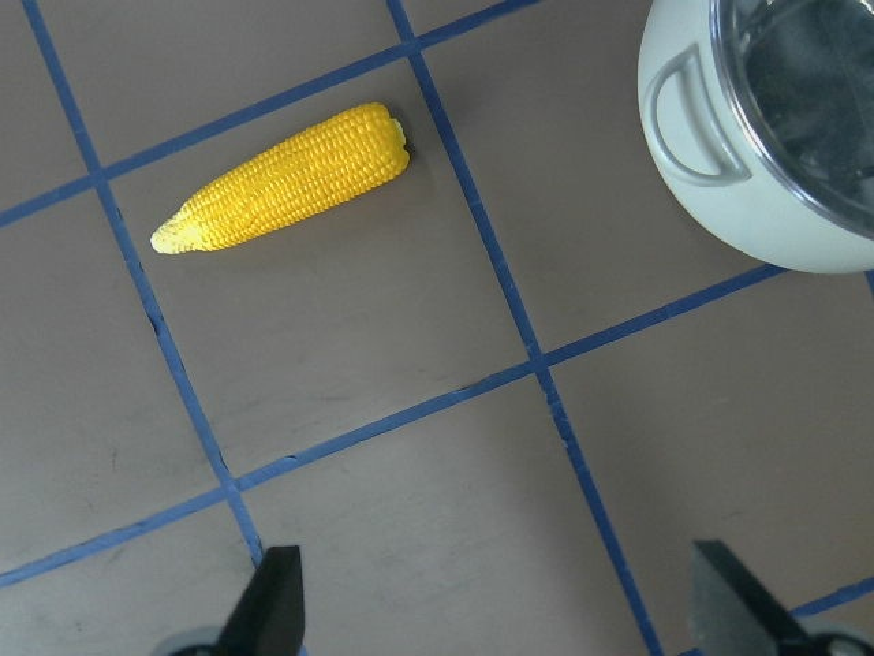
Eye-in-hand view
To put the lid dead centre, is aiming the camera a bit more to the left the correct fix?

No.

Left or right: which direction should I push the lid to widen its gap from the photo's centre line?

Right.

